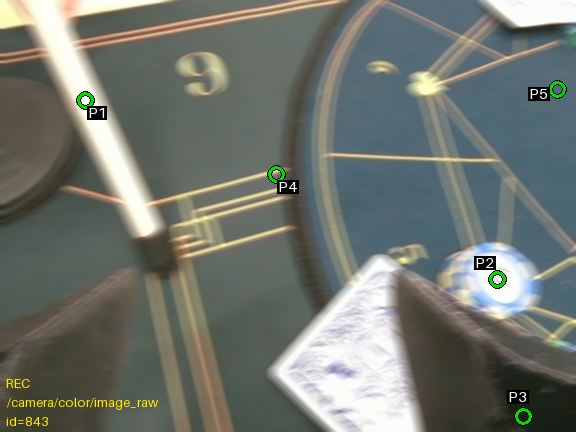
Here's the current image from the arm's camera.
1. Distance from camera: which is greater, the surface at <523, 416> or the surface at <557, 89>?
surface at <557, 89>
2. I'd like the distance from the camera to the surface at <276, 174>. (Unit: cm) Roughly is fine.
27
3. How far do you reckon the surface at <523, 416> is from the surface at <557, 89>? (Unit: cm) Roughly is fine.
32
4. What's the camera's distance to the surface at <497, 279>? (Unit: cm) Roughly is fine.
22
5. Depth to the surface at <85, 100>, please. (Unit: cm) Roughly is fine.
18
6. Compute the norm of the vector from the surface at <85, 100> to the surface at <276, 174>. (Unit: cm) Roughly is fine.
12
